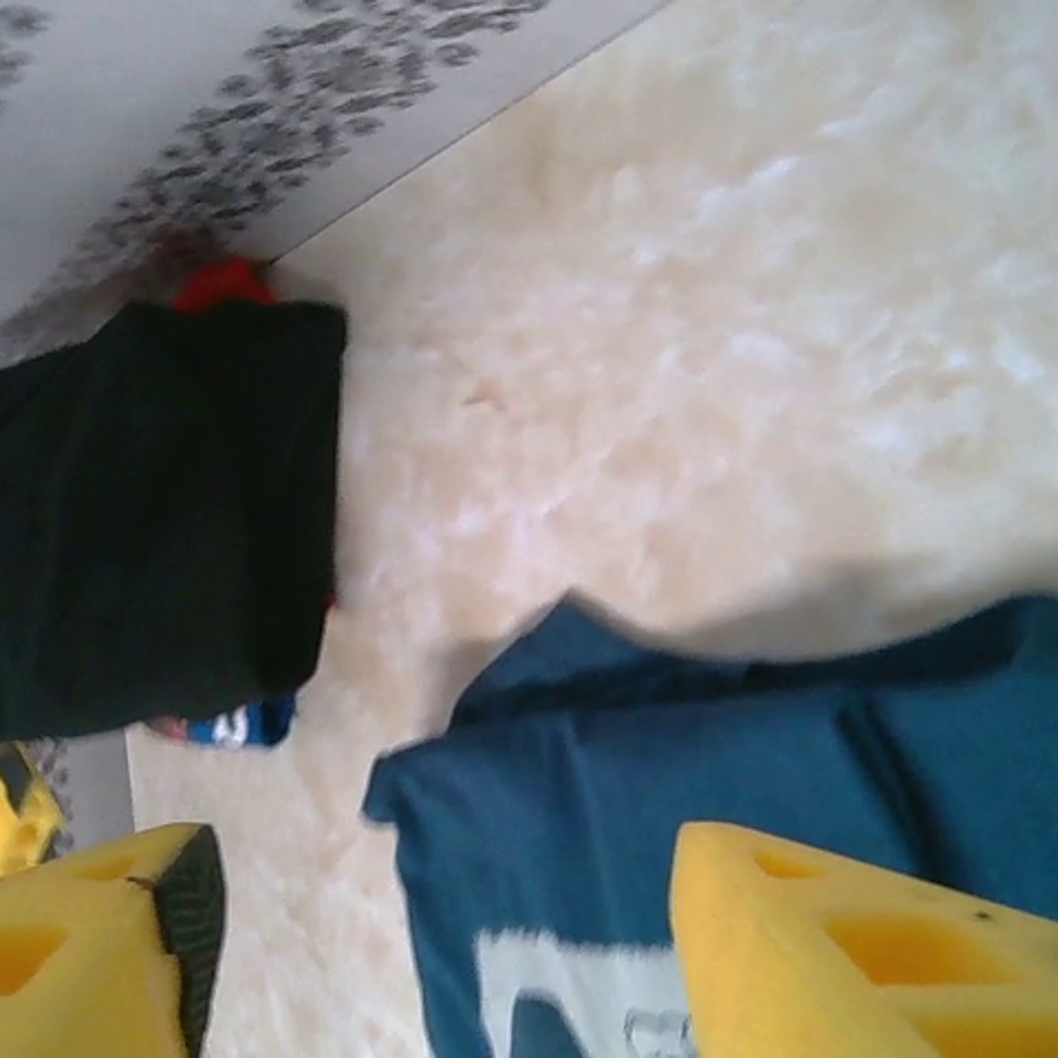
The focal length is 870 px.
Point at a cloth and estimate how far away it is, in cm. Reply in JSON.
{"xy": [115, 545], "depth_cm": 43.7}
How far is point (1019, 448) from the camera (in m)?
0.219
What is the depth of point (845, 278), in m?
0.251
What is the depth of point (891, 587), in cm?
24.7
